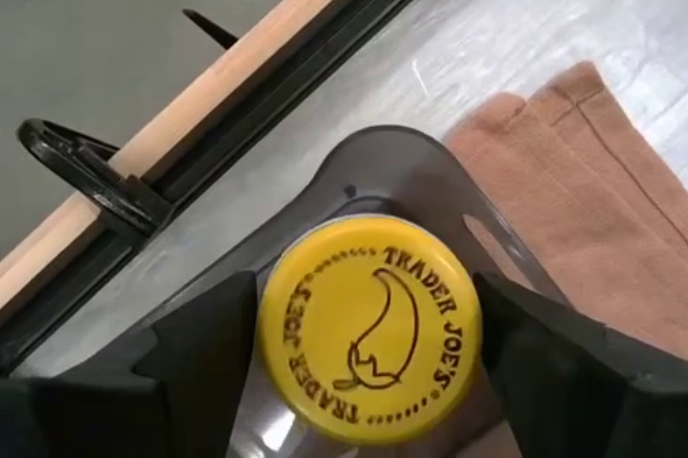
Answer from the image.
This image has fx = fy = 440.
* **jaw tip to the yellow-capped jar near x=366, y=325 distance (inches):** 0.7
